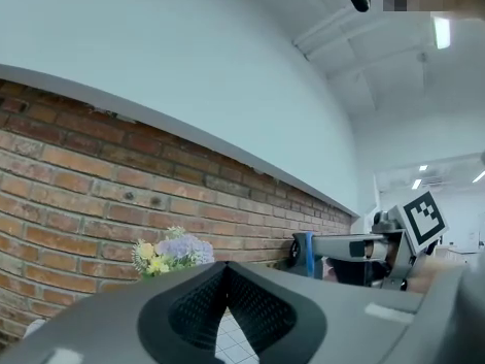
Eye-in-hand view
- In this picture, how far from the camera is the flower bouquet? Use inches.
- 13.5 inches
